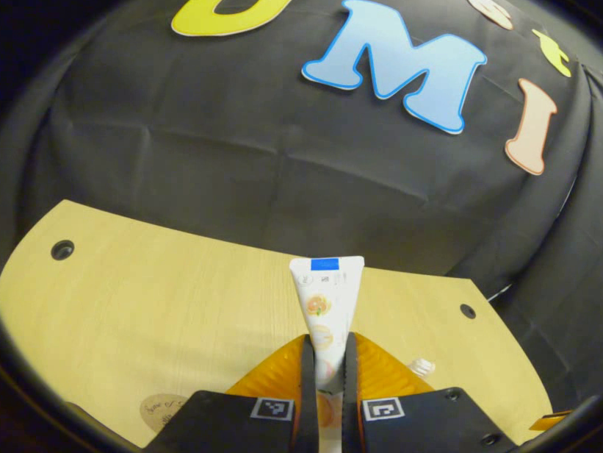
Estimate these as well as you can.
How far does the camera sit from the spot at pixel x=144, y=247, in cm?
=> ~38.7 centimeters
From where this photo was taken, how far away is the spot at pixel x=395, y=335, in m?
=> ~0.364 meters
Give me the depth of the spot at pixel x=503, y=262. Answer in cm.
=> ~62.0 centimeters
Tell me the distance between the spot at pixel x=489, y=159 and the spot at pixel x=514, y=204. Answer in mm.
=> ~213 millimeters
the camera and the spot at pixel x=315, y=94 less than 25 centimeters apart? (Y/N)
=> N
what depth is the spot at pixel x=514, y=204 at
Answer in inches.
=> ~20.1 inches
